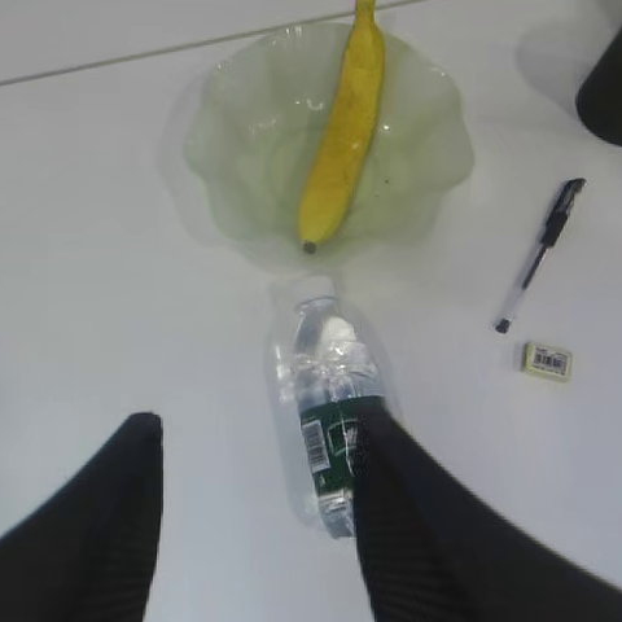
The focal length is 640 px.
How far to go forward till I'm level with the banana? Tell me briefly. -> That'd be 42.3cm.
if the hand moves 70cm straight ahead, does it still fall short of the plate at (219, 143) -> no
Gripper pointing at the plate with under 1.4cm of offset from its axis? -> no
left or right for the banana
Tell me briefly. -> Hmm, right.
